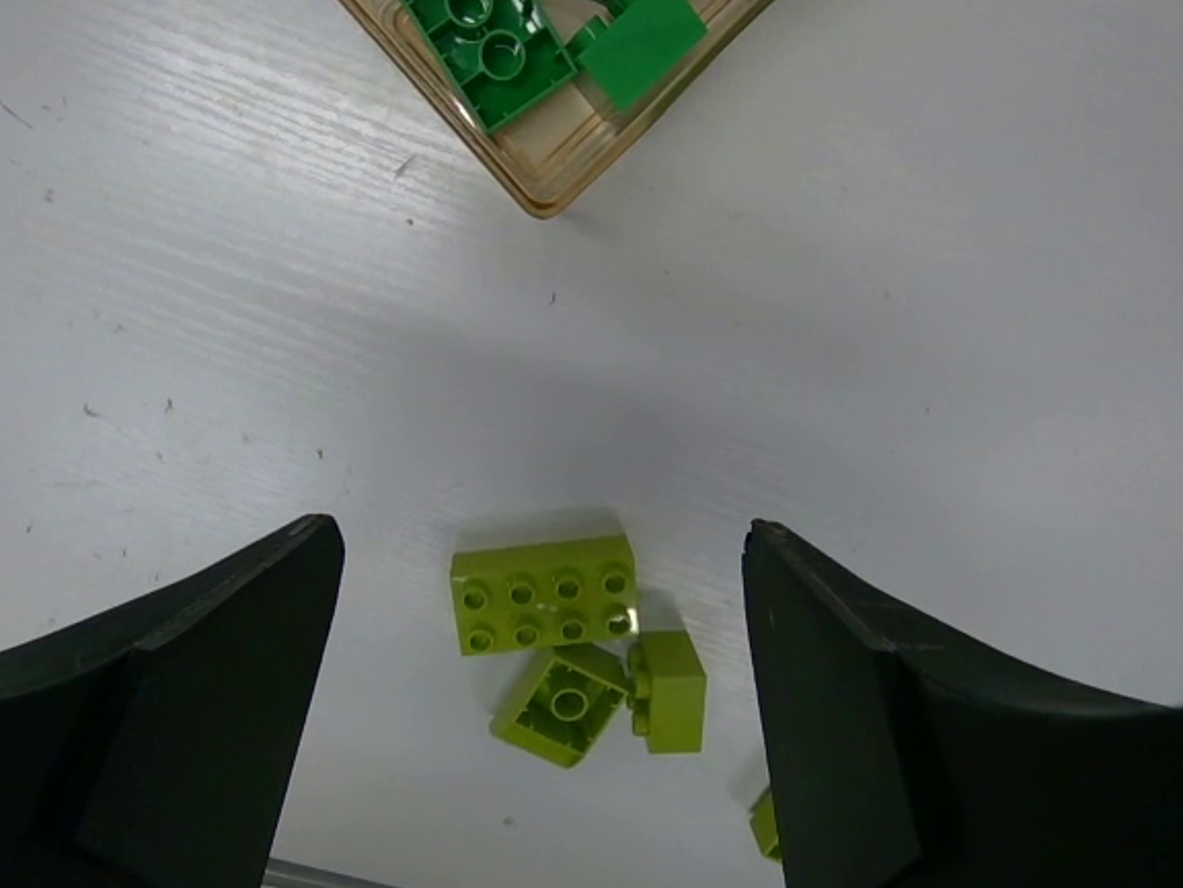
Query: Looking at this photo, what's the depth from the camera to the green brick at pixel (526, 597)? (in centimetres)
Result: 27.5 centimeters
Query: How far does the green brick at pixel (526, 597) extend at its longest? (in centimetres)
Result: 6.1 centimeters
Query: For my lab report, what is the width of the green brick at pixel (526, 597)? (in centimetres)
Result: 3.5 centimeters
